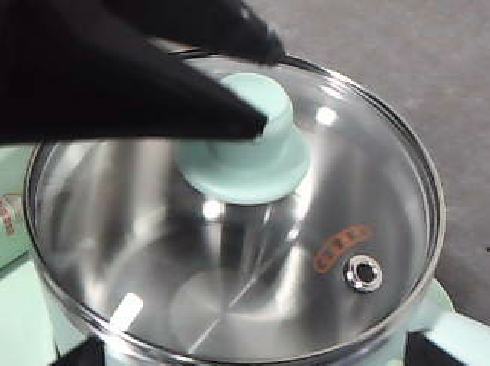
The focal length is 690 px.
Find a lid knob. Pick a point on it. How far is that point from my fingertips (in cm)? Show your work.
Where the fingertips would meet: at (258, 358), depth ≈ 12.3 cm
Lid knob: at (243, 173), depth ≈ 23.4 cm
Ahead = object depth - fingertip depth = 23.4 - 12.3 = 11.1 cm
Right of the fingertips ≈ -0.4 cm
Down from the fingertips ≈ -3.6 cm
Total distance = sqrt(ahead^2 + right^2 + down^2) = sqrt(11.1^2 + (-0.4)^2 + (-3.6)^2) = 11.7 cm
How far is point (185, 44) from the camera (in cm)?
24.6
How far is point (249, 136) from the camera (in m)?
0.204
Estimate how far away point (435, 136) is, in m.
0.504
